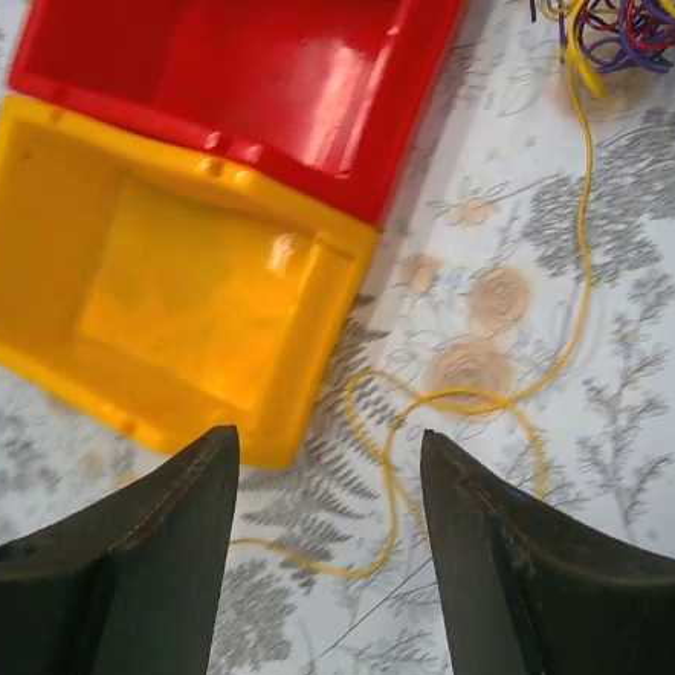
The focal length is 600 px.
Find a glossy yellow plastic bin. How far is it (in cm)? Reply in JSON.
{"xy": [155, 281], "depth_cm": 33.7}
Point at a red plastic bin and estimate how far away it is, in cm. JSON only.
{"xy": [301, 90], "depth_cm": 30.9}
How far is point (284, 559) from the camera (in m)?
0.314
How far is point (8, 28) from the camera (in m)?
0.376
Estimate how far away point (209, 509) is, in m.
0.112
